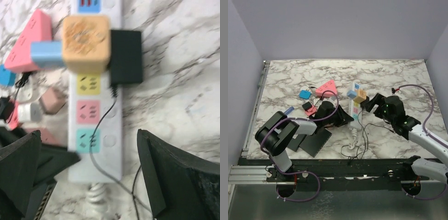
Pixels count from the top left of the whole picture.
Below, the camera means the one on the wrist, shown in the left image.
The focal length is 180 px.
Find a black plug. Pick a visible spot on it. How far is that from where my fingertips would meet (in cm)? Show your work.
Where the fingertips would meet: at (90, 134), depth ≈ 14.9 cm
Black plug: at (125, 57), depth ≈ 22.2 cm
Forward = object depth - fingertip depth = 22.2 - 14.9 = 7.3 cm
Right of the fingertips ≈ 4.1 cm
Down from the fingertips ≈ -8.7 cm
Straight-line distance = √(forward² + right² + down²) = √(7.3² + 4.1² + (-8.7)²) = 12.1 cm
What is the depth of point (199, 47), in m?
0.229
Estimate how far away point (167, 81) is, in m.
0.250
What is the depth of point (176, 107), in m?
0.242
